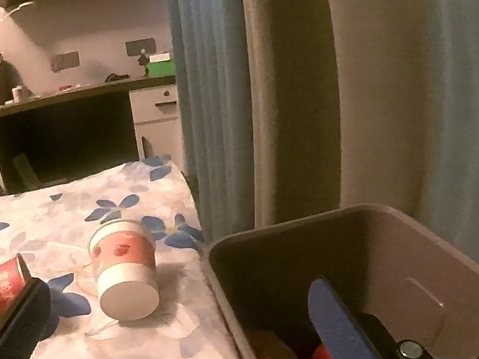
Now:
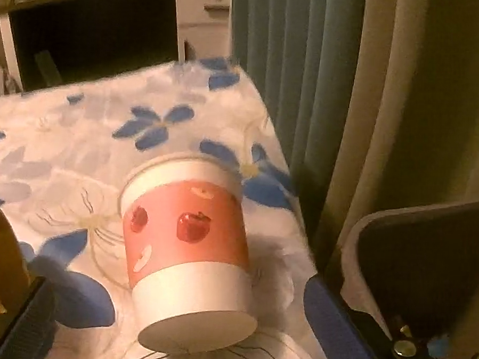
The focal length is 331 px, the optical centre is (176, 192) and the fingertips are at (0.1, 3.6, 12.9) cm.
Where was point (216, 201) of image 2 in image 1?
[133, 239]
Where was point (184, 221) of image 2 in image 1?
[117, 248]
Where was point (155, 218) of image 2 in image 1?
[104, 249]
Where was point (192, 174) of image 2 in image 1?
[122, 228]
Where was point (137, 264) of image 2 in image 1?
[97, 271]
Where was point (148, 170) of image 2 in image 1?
[102, 228]
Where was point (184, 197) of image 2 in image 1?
[117, 237]
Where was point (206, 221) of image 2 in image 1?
[127, 247]
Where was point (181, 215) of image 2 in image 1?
[115, 246]
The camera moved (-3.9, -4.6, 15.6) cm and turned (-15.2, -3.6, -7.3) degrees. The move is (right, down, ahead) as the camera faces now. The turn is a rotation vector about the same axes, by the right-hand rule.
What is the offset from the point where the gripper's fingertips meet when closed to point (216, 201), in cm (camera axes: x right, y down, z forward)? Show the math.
Same point in image 1: (133, 239)
Lens distortion: small
With the camera's turn undone = (133, 239) rotated by (15.2, 3.6, 7.3) degrees = (154, 146)
Parallax in x = 154 - 216 = -62 px
Pixels from centre = 154 - 176 = -22 px
Depth = (focal length × move right - pixels from centre × move ahead) / parallax = (331 × (-3.9) - (-22) × 15.6) / (-62) = (-1290.9 - (-343.2)) / (-62) = -947.7 / (-62) = 15.3 cm
Right of the camera = (x - centre x) × depth / focal length = (216 - 176) × 15.3 / 331 = 1.8 cm
Down from the camera = (y - centre y) × depth / focal length = (201 - 192) × 15.3 / 331 = 0.4 cm
From the fingertips = (right, down, depth) - fingertips = (1.8, 0.4, 15.3) - (0.1, 3.6, 12.9) = (1.7, -3.2, 2.4) cm
If I closed now, would that point be between the fingertips? no
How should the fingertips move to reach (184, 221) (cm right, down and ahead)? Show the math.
Same point in image 1: (117, 248)
Lens distortion: small
With the camera's turn undone = (117, 248) rotated by (15.2, 3.6, 7.3) degrees = (138, 153)
Parallax in y = 153 - 221 = -68 px
Pixels from centre = 153 - 192 = -39 px
Depth = (focal length × move down - pixels from centre × move ahead) / parallax = (331 × (-4.6) - (-39) × 15.6) / (-68) = (-1522.6 - (-608.4)) / (-68) = -914.2 / (-68) = 13.4 cm
Right of the camera = (x - centre x) × depth / focal length = (184 - 176) × 13.4 / 331 = 0.3 cm
Down from the camera = (y - centre y) × depth / focal length = (221 - 192) × 13.4 / 331 = 1.2 cm
From the fingertips = (right, down, depth) - fingertips = (0.3, 1.2, 13.4) - (0.1, 3.6, 12.9) = (0.2, -2.4, 0.5) cm
If I closed now, would that point be between the fingertips? no
